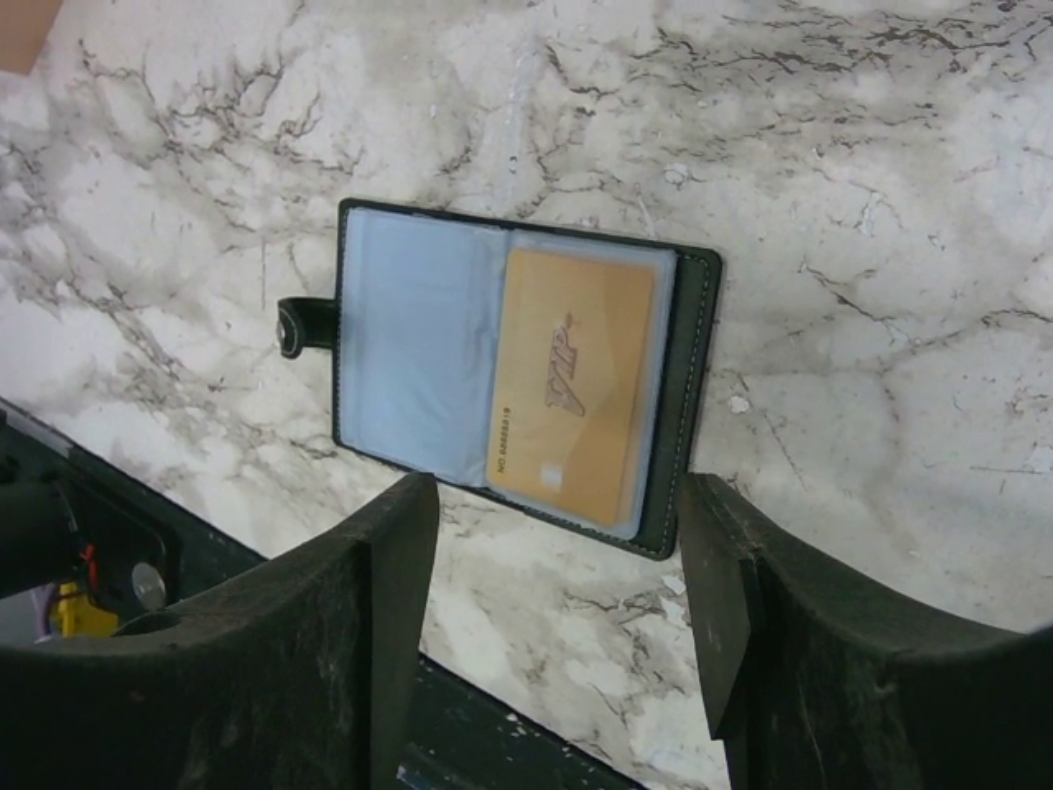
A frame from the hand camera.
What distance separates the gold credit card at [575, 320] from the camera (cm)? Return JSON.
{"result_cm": 23.4}
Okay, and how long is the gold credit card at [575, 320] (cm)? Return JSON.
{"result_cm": 8.7}
